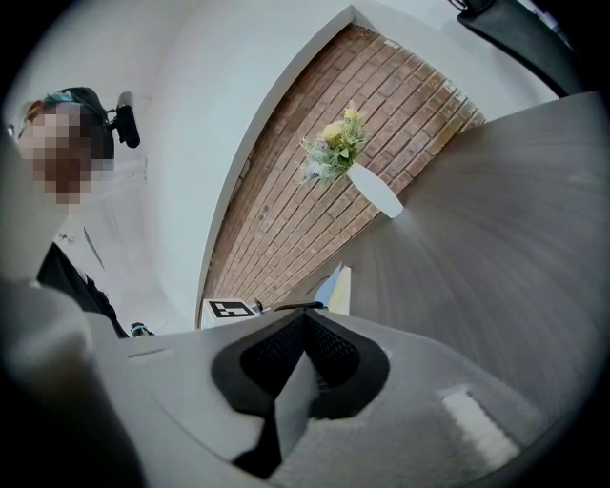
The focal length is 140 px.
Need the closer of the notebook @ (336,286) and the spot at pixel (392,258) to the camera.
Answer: The spot at pixel (392,258)
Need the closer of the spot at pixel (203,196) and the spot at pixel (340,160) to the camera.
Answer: The spot at pixel (340,160)
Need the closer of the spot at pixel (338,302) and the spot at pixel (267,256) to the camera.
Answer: The spot at pixel (338,302)
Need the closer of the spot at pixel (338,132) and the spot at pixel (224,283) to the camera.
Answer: The spot at pixel (338,132)
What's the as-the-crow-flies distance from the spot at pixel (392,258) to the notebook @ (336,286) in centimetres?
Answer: 17.8 cm
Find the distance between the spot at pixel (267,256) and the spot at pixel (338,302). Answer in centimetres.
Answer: 68.2 cm
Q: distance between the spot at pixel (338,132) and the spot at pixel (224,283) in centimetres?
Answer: 151.7 cm
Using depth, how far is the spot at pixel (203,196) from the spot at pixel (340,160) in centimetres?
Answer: 81.1 cm
